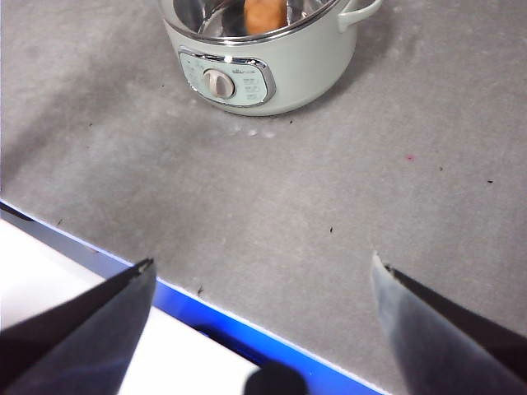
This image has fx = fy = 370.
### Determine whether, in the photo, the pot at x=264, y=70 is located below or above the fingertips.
The pot at x=264, y=70 appears above the fingertips in the photo.

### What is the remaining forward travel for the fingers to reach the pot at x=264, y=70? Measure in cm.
Around 31.9 cm forward.

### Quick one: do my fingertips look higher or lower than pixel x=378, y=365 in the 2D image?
The fingertips are higher in the 2D image.

